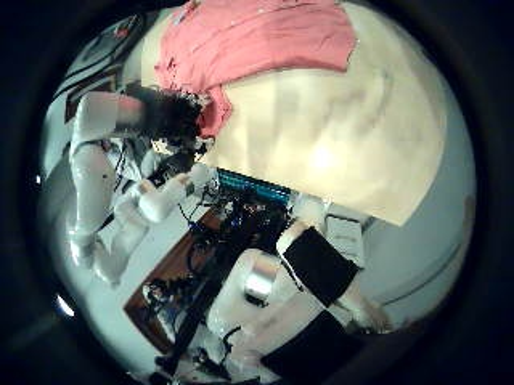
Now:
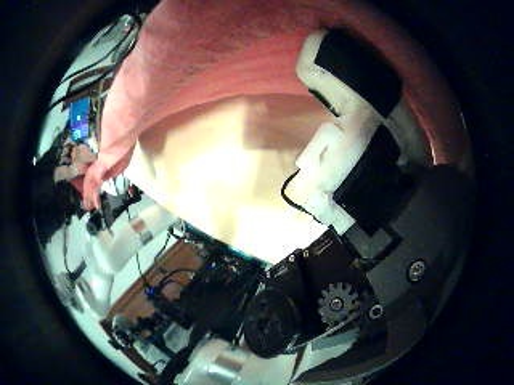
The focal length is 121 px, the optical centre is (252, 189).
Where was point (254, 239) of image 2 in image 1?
[279, 166]
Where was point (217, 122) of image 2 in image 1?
[254, 90]
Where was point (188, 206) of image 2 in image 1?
[229, 152]
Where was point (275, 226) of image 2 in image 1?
[293, 151]
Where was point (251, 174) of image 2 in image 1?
[276, 116]
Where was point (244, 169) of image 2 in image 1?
[272, 114]
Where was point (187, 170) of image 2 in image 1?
[231, 123]
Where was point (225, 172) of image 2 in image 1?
[260, 118]
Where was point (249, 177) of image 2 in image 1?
[275, 119]
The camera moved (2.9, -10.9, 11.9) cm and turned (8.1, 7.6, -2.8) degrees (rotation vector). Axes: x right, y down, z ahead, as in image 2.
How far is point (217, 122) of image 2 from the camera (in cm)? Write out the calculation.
Same point in image 1: (254, 90)
Lens distortion: too large to triangulate
Depth ≈ 14.7 cm
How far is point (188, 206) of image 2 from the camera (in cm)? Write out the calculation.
Same point in image 1: (229, 152)
Lens distortion: too large to triangulate
Depth ≈ 25.7 cm
